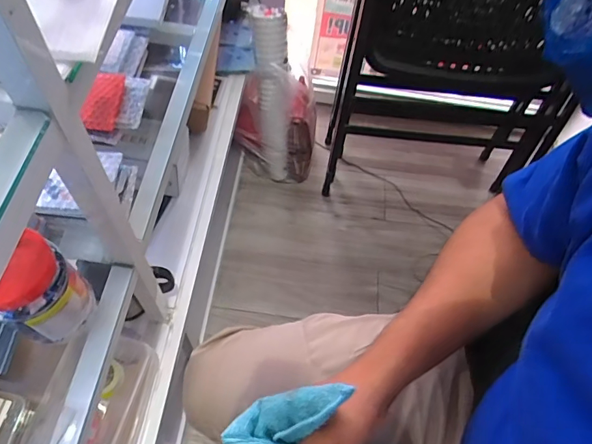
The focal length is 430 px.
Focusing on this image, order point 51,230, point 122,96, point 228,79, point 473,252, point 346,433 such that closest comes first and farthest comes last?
1. point 346,433
2. point 473,252
3. point 51,230
4. point 122,96
5. point 228,79

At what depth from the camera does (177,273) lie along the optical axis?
2.463 feet

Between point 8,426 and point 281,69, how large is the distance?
0.811 m

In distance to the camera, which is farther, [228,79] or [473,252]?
[228,79]

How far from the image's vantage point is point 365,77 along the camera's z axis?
1.029 metres

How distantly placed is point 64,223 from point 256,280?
0.624m

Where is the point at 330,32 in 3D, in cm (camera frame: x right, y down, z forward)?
(8.9, -49.9, 115.3)

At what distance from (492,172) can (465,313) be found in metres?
0.976

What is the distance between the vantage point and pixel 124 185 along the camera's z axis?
0.514m

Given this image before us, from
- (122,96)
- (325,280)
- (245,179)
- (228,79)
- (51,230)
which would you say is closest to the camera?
(51,230)

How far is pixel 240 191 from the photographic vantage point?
47.03 inches

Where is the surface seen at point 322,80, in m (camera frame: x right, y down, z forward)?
(0.078, -0.424, 1.309)

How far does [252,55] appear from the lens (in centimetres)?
96.4

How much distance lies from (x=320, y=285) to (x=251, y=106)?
1.520ft

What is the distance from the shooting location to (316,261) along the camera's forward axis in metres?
1.106

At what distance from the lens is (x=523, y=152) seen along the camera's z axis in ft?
3.537

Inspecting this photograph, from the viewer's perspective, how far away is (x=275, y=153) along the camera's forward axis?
1121 mm

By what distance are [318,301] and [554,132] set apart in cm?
66.0

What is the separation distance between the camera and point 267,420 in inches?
13.40

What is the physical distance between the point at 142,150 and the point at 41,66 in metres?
0.495

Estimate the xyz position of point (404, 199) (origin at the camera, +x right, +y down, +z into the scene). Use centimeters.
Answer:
(29.3, -6.1, 120.4)

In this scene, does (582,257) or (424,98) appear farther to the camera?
(424,98)

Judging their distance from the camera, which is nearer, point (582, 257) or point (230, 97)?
point (582, 257)
